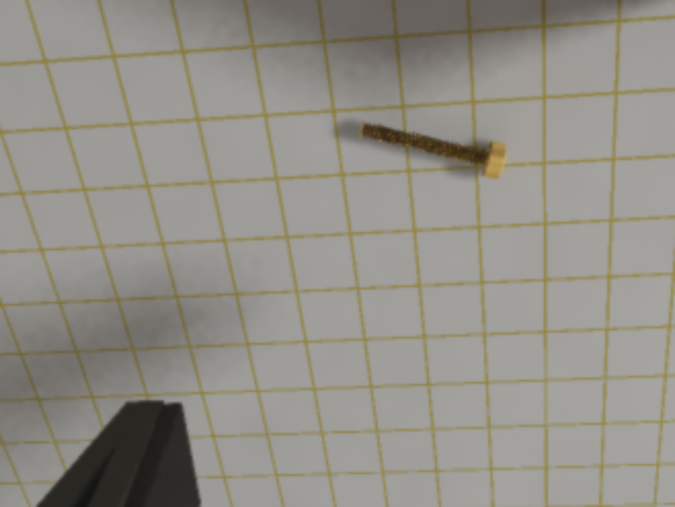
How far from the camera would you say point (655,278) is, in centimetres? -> 17.7 centimetres
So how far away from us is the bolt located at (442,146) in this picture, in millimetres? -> 163 millimetres
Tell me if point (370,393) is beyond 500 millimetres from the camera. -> No
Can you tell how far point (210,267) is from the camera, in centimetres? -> 19.1 centimetres
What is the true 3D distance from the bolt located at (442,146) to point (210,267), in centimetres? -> 6.2 centimetres
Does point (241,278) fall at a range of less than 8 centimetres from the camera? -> No
